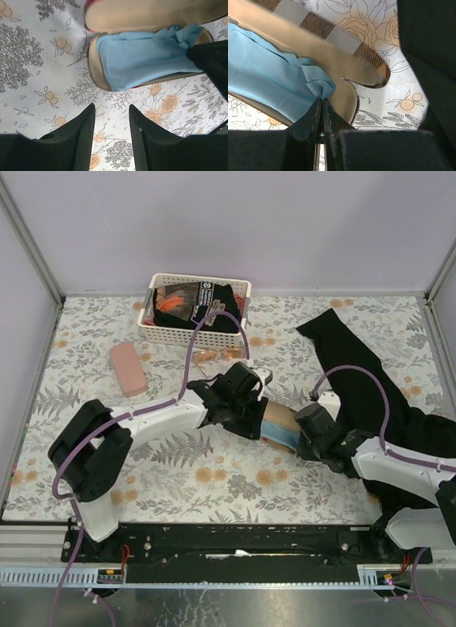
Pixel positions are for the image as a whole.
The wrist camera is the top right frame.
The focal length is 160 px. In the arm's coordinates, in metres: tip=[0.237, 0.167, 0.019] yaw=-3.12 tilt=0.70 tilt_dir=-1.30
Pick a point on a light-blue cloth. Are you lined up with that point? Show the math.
Light-blue cloth: pixel (263, 77)
Going straight down, the gripper lands at: (325, 97)
Offset right in the picture ≈ -0.055 m
Offset up in the picture ≈ 0.023 m
Picture right, in the arm's axes = (cos(yaw), sin(yaw)) = (cos(-3.12), sin(-3.12)) = (-1.000, -0.022)
Picture up, in the arm's axes = (-sin(yaw), cos(yaw)) = (0.022, -1.000)
Move = offset right · picture right + offset up · picture up = -0.055 · (-1.000, -0.022) + 0.023 · (0.022, -1.000) = (0.056, -0.022) m
New position = tip + move = (0.237, 0.167) + (0.056, -0.022) = (0.293, 0.145) m
Length of the move = √(0.056² + (-0.022)²) = 0.060 m
Lined up (within 0.02 m)? 0.060 ≥ 0.02, so no
